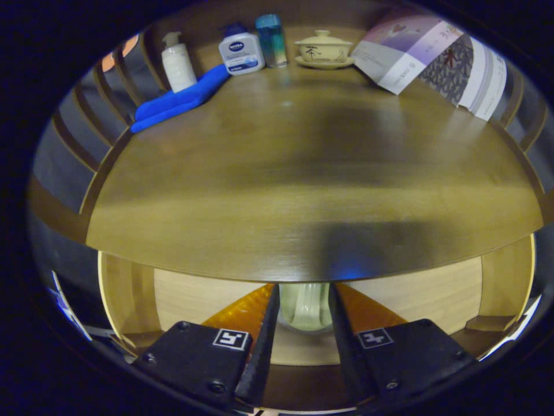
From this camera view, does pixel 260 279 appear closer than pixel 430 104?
Yes

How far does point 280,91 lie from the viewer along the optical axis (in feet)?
0.545

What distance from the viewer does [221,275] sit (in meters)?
0.090

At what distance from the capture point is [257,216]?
0.101 meters

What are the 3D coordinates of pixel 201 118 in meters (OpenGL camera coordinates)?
(-0.086, 0.110, -0.168)

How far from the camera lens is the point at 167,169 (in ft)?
0.453

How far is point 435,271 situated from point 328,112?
0.244m

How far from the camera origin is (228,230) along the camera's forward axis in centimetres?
10.0

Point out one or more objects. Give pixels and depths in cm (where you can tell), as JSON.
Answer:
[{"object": "teal container", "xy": [271, 39]}, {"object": "open drawer", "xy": [422, 294], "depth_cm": 14.8}, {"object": "blue cloth", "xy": [179, 101], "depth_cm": 18.1}, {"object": "white pump bottle", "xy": [178, 65]}, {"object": "desk", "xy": [300, 190], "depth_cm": 10.3}, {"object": "folded paper booklet", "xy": [430, 58]}]

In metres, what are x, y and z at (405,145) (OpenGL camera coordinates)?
(0.091, 0.054, -0.104)

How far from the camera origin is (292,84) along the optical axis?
174 millimetres

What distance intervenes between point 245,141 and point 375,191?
0.100 m

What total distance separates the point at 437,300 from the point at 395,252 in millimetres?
187

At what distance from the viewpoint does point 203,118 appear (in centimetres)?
16.7

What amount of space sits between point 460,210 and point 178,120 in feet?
0.972

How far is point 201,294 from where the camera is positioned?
0.680 ft

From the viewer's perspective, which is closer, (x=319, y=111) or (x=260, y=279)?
(x=260, y=279)
